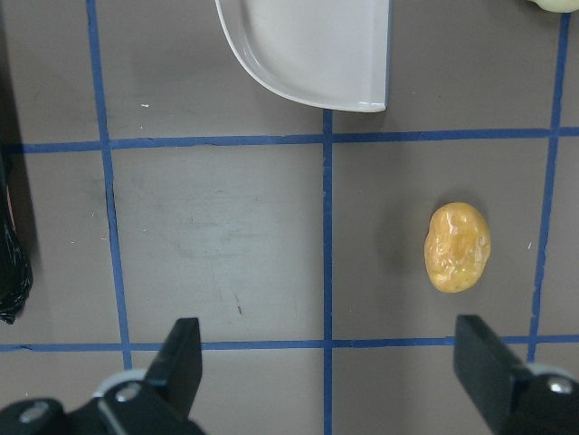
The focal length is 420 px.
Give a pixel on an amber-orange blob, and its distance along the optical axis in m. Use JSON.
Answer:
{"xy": [459, 246], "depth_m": 0.422}

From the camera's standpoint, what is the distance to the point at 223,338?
1.628 ft

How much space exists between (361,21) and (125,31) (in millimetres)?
240

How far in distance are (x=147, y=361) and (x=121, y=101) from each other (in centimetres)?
29.9

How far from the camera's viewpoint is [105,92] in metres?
0.443

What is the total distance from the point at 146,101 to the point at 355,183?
23.9cm

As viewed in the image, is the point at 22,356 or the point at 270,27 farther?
the point at 22,356

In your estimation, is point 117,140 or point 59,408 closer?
point 59,408

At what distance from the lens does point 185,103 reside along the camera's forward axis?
0.444 meters

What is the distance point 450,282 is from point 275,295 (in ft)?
0.623

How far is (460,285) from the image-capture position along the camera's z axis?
42.5 centimetres

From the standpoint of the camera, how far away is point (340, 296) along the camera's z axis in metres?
0.485

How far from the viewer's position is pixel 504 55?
43.0 centimetres

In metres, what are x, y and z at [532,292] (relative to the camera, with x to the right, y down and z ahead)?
(0.269, 0.087, 0.483)

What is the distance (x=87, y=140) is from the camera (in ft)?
1.485

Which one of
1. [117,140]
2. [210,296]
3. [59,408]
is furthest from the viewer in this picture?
[210,296]

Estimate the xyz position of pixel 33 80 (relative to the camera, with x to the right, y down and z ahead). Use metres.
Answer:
(-0.275, -0.143, 0.441)

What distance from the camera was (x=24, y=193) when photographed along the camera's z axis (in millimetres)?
465
